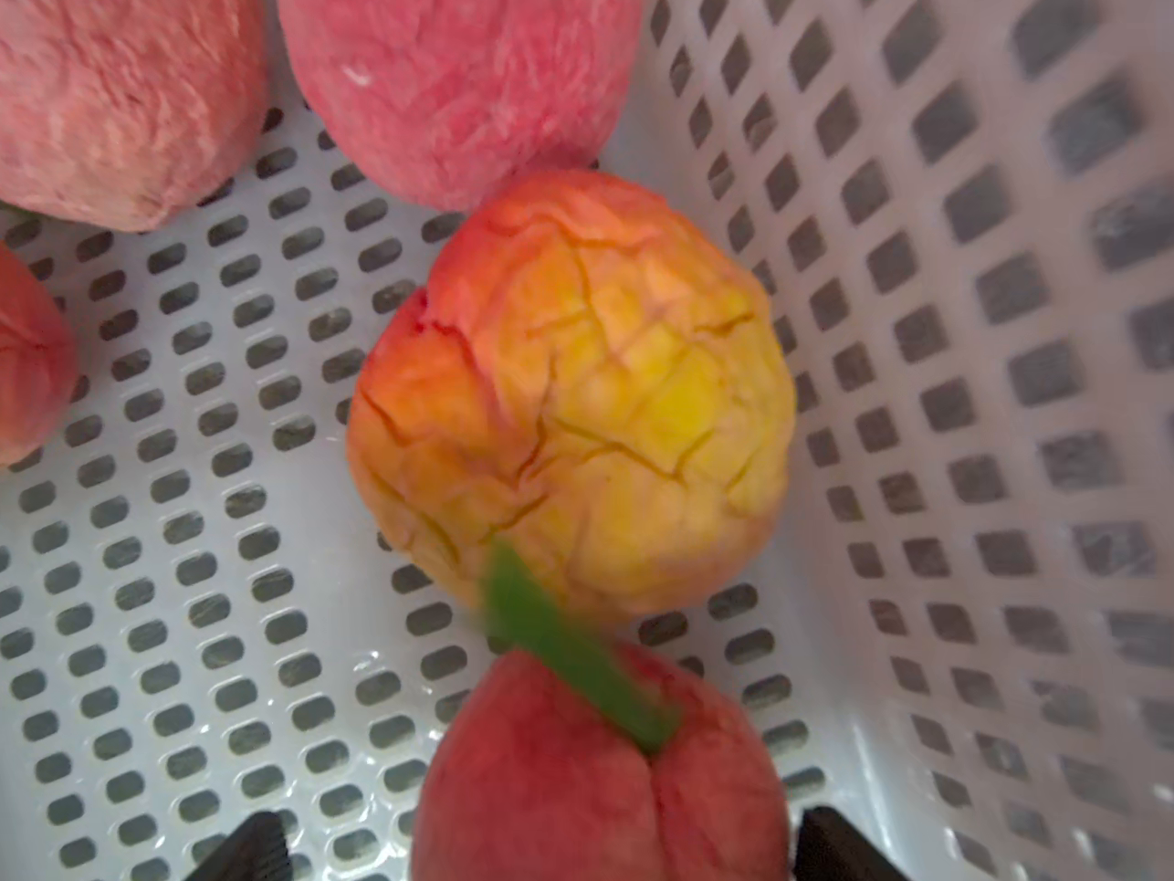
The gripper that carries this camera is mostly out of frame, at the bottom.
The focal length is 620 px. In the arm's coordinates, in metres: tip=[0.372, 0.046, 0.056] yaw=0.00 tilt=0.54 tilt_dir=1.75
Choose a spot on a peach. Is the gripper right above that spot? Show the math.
Peach: pixel (601, 856)
Spot straight below the gripper: (535, 851)
Offset right in the picture: about 0.010 m
Offset up in the picture: about 0.008 m
Picture right, in the arm's axes = (cos(yaw), sin(yaw)) = (cos(0.00), sin(0.00)) = (1.000, 0.000)
Picture up, in the arm's axes = (-sin(yaw), cos(yaw)) = (0.000, 1.000)
Move = offset right * picture right + offset up * picture up = 0.010 * (1.000, 0.000) + 0.008 * (0.000, 1.000) = (0.010, 0.008) m
Goal = tip + move = (0.372, 0.046) + (0.010, 0.008) = (0.382, 0.054) m
Length of the move = sqrt(0.010^2 + 0.008^2) = 0.013 m
Lined up (within 0.02 m)? 0.013 < 0.02, so yes
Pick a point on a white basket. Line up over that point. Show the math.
White basket: pixel (1090, 440)
Spot straight below the gripper: (535, 851)
Offset right in the picture: about 0.066 m
Offset up in the picture: about 0.056 m
Picture right, in the arm's axes = (cos(yaw), sin(yaw)) = (cos(0.00), sin(0.00)) = (1.000, 0.000)
Picture up, in the arm's axes = (-sin(yaw), cos(yaw)) = (0.000, 1.000)
Move = offset right * picture right + offset up * picture up = 0.066 * (1.000, 0.000) + 0.056 * (0.000, 1.000) = (0.066, 0.056) m
Goal = tip + move = (0.372, 0.046) + (0.066, 0.056) = (0.438, 0.102) m
Length of the move = sqrt(0.066^2 + 0.056^2) = 0.087 m
Lined up already (within 0.02 m)? 0.087 >= 0.02, so no
